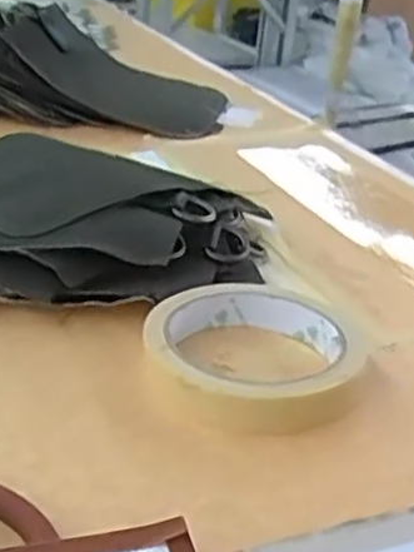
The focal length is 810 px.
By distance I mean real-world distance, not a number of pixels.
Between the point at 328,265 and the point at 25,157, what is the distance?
18.9cm

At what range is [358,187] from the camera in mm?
579

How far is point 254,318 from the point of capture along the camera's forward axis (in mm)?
405

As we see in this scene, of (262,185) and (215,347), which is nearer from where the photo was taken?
(215,347)

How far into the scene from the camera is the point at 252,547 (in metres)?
0.268

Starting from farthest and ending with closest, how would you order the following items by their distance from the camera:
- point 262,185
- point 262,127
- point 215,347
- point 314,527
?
point 262,127 > point 262,185 > point 215,347 > point 314,527

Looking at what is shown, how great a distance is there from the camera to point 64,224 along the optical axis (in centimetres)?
41.1

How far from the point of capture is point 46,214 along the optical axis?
42.0 cm

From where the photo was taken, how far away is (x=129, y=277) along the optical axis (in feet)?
1.304

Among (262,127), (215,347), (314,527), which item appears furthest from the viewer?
(262,127)

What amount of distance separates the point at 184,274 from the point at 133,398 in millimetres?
88

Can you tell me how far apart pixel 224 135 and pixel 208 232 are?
26.4 cm

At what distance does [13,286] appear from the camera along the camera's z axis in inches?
15.68

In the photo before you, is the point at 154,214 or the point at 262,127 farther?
the point at 262,127

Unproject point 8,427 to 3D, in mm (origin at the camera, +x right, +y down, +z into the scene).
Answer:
(-81, 61, 322)

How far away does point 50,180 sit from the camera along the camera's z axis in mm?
457

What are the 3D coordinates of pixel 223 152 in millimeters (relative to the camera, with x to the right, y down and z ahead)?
(11, -93, 651)

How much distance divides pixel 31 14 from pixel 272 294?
0.428 meters

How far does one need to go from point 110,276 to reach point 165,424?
95mm

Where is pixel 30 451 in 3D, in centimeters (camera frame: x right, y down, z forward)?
(-6.9, 6.9, 30.9)

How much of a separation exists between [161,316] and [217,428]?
6.9cm

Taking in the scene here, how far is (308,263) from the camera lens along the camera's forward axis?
19.04 inches
